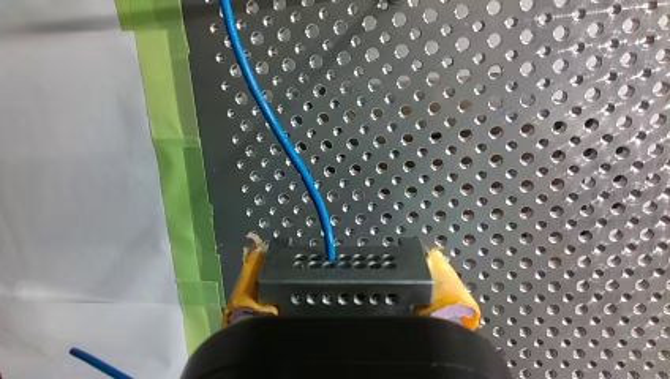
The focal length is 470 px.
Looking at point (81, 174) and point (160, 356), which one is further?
point (160, 356)

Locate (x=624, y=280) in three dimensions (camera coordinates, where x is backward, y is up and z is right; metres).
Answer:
(-0.348, -0.056, 0.210)

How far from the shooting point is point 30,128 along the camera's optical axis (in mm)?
409

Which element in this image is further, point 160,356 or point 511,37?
point 160,356

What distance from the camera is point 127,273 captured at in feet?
1.44

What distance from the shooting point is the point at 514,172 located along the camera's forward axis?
13.37 inches

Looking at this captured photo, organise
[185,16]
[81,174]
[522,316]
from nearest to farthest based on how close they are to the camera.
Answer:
[185,16], [522,316], [81,174]

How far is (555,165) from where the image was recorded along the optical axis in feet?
1.08

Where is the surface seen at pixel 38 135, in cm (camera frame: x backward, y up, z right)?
(-41.0, 5.8, -25.6)

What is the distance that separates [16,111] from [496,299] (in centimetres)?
42.7

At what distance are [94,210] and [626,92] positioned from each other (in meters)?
0.43

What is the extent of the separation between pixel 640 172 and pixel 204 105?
312mm

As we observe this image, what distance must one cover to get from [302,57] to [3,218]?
343mm

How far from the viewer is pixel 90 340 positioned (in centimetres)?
47.8

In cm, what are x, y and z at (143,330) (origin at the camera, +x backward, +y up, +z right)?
(-45.4, -12.2, -18.4)

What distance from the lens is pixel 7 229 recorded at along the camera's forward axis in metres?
0.47

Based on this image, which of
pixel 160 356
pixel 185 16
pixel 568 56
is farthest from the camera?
pixel 160 356

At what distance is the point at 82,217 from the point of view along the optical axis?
431mm

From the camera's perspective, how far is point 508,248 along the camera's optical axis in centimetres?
35.8

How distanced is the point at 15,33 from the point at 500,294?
43.3cm

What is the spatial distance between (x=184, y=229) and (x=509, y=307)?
0.893 ft

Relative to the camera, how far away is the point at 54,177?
0.42 metres

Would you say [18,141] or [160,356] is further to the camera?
[160,356]
